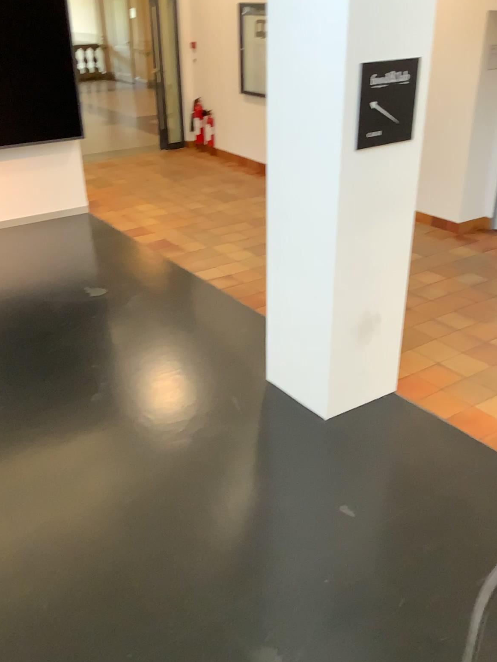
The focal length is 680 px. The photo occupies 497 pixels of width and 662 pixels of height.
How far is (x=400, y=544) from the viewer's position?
10.3 feet

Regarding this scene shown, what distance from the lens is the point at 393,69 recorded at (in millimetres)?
3380

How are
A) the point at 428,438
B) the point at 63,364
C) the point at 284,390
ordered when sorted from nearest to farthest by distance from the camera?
1. the point at 428,438
2. the point at 284,390
3. the point at 63,364

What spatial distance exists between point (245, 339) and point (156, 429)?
120 centimetres

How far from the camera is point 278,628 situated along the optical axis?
9.02ft

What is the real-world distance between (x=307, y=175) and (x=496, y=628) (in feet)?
7.69

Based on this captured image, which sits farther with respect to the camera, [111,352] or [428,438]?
[111,352]

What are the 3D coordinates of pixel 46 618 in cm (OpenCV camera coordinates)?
(-83, 119, 281)

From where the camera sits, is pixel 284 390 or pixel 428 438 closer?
pixel 428 438

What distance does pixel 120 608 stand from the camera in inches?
112

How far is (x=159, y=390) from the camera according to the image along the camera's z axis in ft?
14.5

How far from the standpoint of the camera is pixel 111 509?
11.2 ft

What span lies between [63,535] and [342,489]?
4.61 feet

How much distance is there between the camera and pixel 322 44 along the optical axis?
3297 millimetres

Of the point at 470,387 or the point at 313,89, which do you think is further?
the point at 470,387

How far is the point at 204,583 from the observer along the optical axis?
297 centimetres

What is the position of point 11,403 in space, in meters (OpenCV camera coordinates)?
(-1.48, 0.45, 4.27)

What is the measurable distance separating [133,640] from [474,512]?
1719 millimetres

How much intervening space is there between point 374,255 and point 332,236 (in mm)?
337

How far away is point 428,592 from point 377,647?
0.38m

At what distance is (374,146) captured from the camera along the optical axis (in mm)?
3488

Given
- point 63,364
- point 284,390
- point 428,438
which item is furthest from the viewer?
point 63,364

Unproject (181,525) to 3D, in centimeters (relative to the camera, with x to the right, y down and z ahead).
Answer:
(-32, 94, 330)
